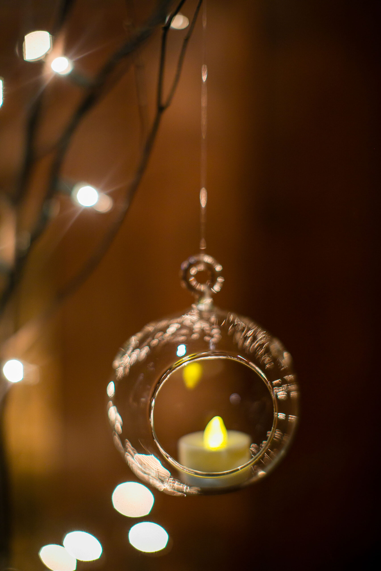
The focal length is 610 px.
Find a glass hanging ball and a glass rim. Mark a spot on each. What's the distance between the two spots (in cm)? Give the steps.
Glass hanging ball: pixel (202, 396), depth ≈ 30.2 cm
Glass rim: pixel (214, 357), depth ≈ 29.8 cm
Gap across the image ≈ 2.1 cm
Depth gap = 30.2 - 29.8 = 0.4 cm
Straight-line distance = √(gap across the image² + depth gap²) = √(2.1² + 0.4²) = 2.1 cm
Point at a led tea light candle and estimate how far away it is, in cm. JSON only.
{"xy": [215, 453], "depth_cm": 29.5}
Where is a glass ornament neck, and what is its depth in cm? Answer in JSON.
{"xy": [204, 284], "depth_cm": 34.2}
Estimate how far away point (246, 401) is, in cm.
30.5
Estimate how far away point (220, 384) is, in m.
0.303
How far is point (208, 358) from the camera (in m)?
0.299
